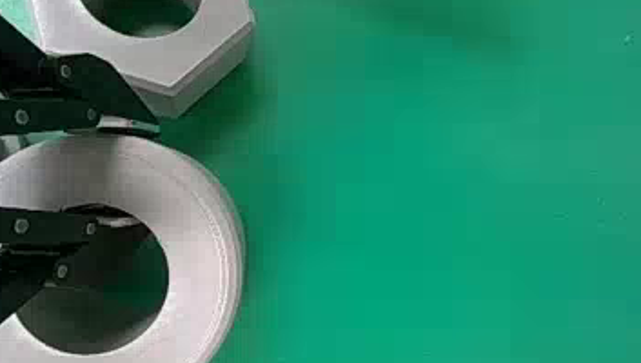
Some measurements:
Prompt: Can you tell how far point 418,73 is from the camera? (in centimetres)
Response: 25.8

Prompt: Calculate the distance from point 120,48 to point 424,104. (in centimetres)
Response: 18.1

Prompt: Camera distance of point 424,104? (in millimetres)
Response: 258

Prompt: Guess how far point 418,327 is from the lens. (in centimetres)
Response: 24.6

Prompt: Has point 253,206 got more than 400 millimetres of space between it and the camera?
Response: Nope.

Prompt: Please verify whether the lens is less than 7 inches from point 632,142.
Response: Nope.

